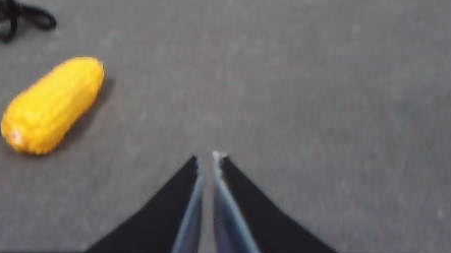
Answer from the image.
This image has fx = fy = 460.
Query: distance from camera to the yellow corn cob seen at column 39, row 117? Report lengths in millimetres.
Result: around 341 millimetres
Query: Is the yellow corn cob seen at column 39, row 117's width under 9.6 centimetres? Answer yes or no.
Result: yes
